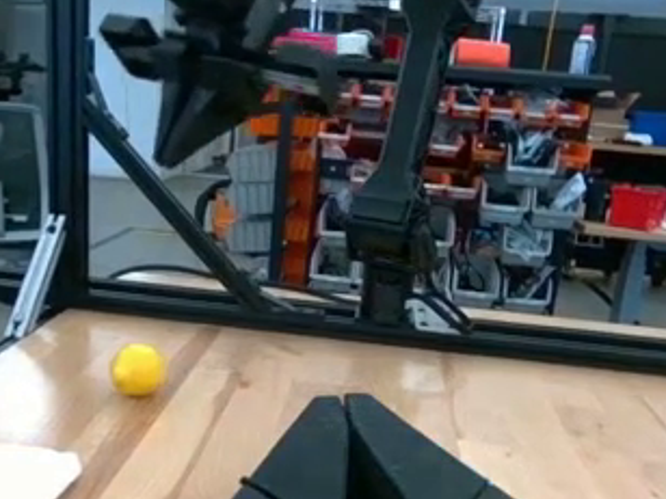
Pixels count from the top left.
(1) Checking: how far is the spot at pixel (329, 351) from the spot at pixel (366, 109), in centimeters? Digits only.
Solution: 185.3
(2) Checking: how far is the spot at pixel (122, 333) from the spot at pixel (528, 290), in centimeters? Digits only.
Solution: 189.3
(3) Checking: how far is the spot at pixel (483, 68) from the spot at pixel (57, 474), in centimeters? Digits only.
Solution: 206.9
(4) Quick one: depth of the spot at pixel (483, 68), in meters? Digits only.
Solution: 2.265
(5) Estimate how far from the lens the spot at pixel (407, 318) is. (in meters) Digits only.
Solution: 0.780
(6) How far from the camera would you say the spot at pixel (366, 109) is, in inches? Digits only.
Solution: 97.5
